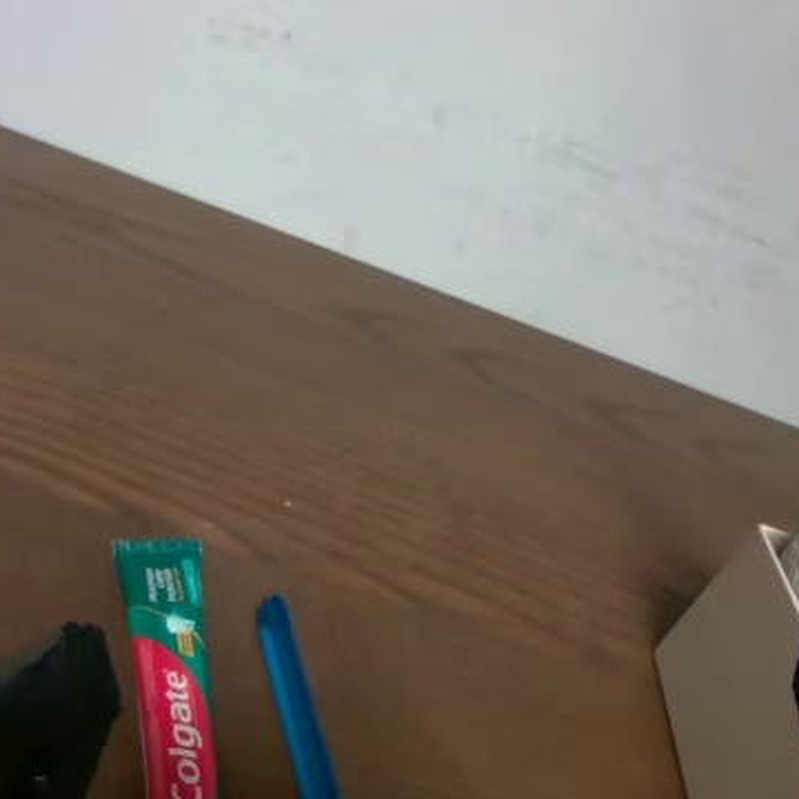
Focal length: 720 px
(1) Is the green packet at x=158, y=564 to your left, gripper-wise?
a: Yes
b: No
Solution: a: Yes
(2) Let me know the depth of the green packet at x=158, y=564.
a: 94.2 centimeters
b: 15.5 centimeters
c: 28.3 centimeters
d: 51.6 centimeters
Solution: c: 28.3 centimeters
